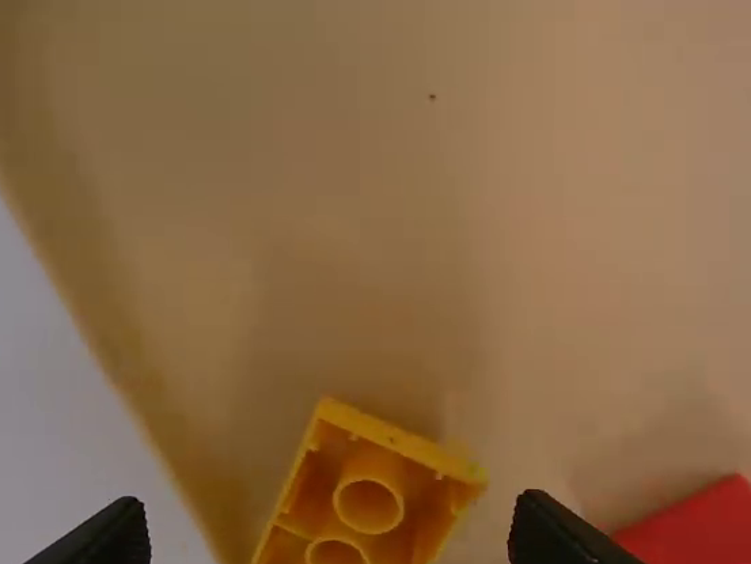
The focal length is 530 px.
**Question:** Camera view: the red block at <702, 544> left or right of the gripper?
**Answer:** Right

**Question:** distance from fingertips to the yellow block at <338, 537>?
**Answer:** 10 millimetres

